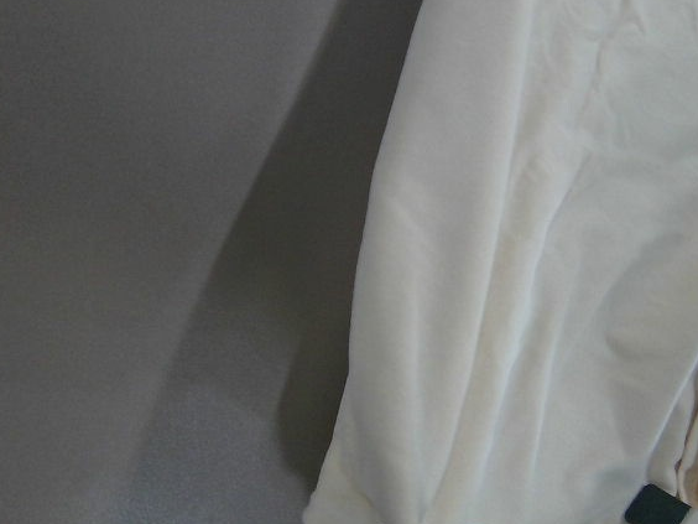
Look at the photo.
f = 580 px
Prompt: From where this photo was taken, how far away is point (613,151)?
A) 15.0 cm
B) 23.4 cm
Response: B)

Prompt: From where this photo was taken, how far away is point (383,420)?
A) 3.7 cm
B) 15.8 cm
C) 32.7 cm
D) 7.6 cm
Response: B)

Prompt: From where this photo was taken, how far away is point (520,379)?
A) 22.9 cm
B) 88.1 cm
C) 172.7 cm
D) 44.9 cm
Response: A)

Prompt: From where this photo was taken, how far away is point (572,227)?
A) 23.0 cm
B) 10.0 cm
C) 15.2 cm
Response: A)

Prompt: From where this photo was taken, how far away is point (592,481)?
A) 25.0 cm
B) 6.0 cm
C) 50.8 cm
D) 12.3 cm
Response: A)

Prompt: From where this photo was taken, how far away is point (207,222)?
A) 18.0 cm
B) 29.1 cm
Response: A)

